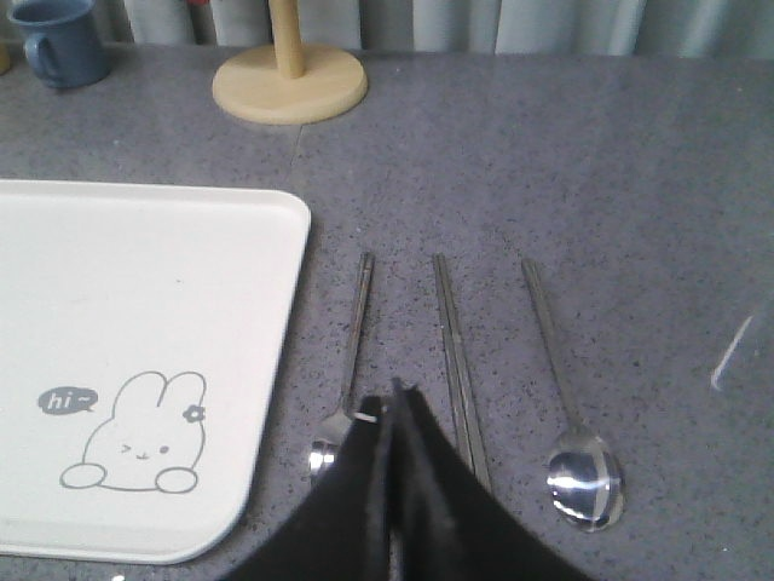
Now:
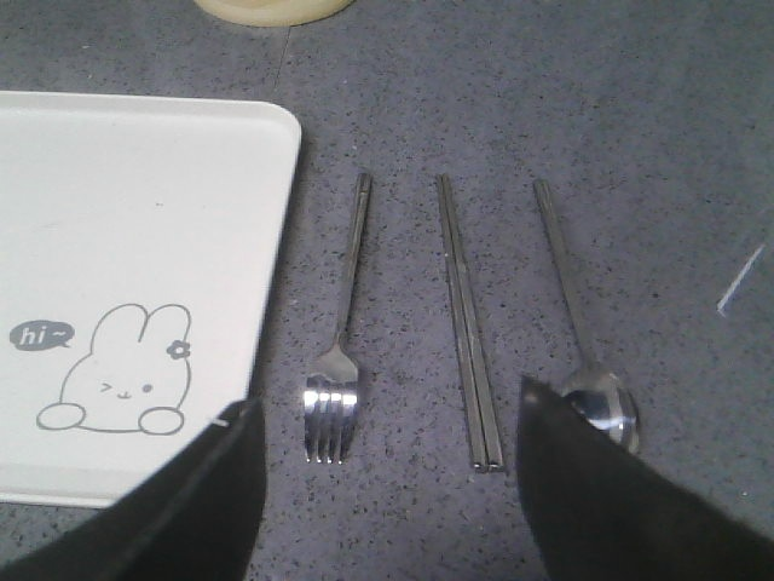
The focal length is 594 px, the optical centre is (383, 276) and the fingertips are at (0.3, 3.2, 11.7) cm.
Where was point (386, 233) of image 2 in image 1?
[387, 306]
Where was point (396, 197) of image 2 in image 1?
[396, 274]
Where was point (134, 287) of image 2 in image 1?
[154, 356]
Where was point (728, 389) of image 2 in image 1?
[706, 451]
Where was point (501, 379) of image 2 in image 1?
[494, 441]
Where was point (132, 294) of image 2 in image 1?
[152, 363]
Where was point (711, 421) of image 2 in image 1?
[691, 481]
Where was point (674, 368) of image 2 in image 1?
[655, 431]
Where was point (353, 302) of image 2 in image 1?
[356, 370]
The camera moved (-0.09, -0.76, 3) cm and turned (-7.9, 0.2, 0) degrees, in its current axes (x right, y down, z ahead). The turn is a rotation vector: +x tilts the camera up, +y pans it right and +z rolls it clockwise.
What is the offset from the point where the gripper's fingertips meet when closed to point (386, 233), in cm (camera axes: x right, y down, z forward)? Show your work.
Same point in image 1: (387, 306)
Lens distortion: small
Without the rotation = (387, 306) rotated by (7.9, -0.2, 0) degrees = (385, 224)
Shift in y = 224 - 233 = -9 px, too small to triangulate
Depth by eye ≈ 35.1 cm
Right of the camera = (x - centre x) * depth / focal length = (386 - 383) * 35.1 / 594 = 0.2 cm
Down from the camera = (y - centre y) * depth / focal length = (233 - 276) * 35.1 / 594 = -2.5 cm
From the fingertips = (right, down, depth) - fingertips = (0.2, -2.5, 35.1) - (0.3, 3.2, 11.7) = (-0.1, -5.7, 23.4) cm
Between the fingers? no
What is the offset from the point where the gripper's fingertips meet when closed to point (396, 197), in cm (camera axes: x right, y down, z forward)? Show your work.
Same point in image 1: (396, 274)
Lens distortion: small
Without the rotation = (396, 274) rotated by (7.9, -0.2, 0) degrees = (394, 192)
Shift in y = 192 - 197 = -5 px, too small to triangulate
Depth by eye ≈ 36.8 cm
Right of the camera = (x - centre x) * depth / focal length = (396 - 383) * 36.8 / 594 = 0.8 cm
Down from the camera = (y - centre y) * depth / focal length = (197 - 276) * 36.8 / 594 = -4.9 cm
From the fingertips = (right, down, depth) - fingertips = (0.8, -4.9, 36.8) - (0.3, 3.2, 11.7) = (0.5, -8.1, 25.1) cm
Between the fingers? no
